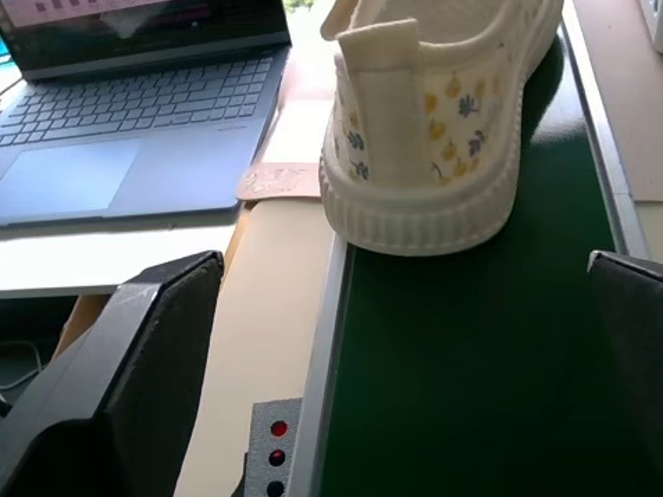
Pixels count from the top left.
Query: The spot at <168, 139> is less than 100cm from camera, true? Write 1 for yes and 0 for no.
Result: 1
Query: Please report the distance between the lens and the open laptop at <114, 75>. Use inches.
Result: 23.3in
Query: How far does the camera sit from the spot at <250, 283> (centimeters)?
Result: 27.7cm
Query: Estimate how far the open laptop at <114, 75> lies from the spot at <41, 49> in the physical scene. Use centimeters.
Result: 9.3cm
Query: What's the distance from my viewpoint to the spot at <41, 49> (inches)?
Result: 23.9in
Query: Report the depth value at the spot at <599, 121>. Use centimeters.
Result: 19.4cm
